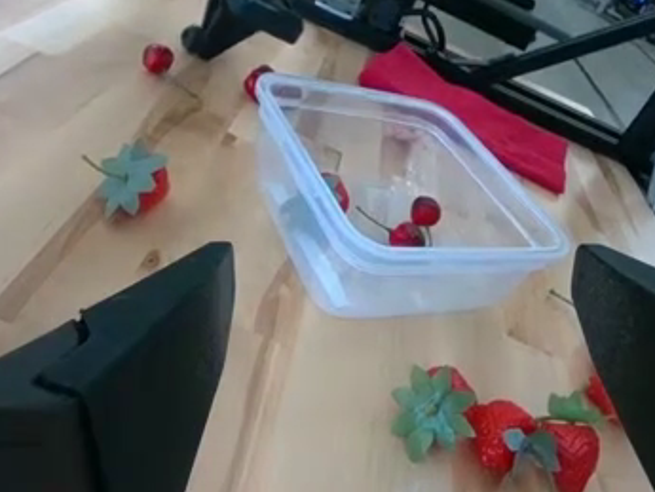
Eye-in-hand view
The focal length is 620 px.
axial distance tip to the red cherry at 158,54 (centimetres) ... 37.6
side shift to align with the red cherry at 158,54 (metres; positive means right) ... -0.160
